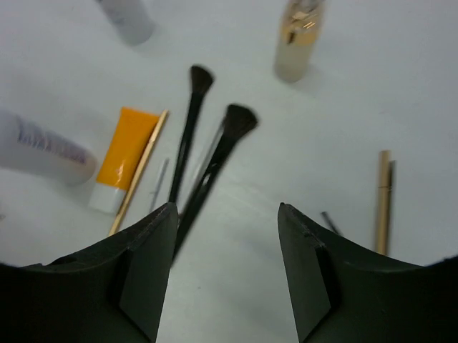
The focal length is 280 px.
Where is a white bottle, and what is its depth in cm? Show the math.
Location: (36, 150)
Edges: (31, 173), (51, 131)
Apparent span = √((51 − 31)² + (173 − 131)²) = 47 px
Physical span ≈ 4.3 cm
Distance = focal length × physical span ÷ apparent span = 280 × 4.3 ÷ 47 = 25.6 cm
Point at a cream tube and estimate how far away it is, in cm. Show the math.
Location: (136, 124)
Edges: (104, 212), (140, 111)
Apparent span = √((140 − 104)² + (212 − 111)²) = 107 px
Physical span ≈ 11.9 cm
Distance = focal length × physical span ÷ apparent span = 280 × 11.9 ÷ 107 = 31.1 cm
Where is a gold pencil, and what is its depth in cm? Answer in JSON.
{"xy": [137, 175], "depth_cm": 31.1}
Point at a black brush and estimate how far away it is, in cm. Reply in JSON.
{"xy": [201, 76], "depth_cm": 33.3}
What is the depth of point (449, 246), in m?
0.28
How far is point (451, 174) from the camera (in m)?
0.29
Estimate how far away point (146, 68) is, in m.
0.34
